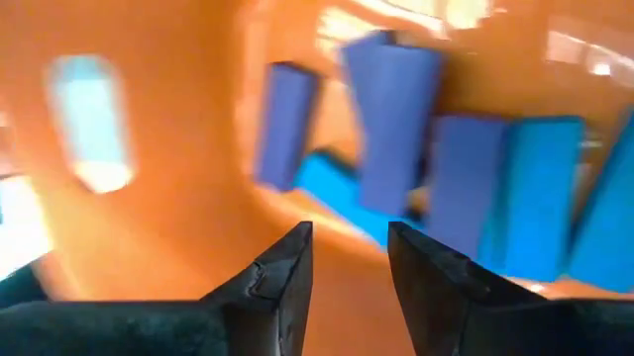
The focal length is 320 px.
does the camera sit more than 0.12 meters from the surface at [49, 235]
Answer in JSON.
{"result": true}
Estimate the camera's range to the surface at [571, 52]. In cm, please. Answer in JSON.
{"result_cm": 12.2}
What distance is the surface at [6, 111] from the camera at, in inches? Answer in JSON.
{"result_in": 5.7}
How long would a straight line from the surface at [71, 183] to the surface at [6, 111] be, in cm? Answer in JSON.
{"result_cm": 4.3}
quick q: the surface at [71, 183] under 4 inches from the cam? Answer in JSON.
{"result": false}
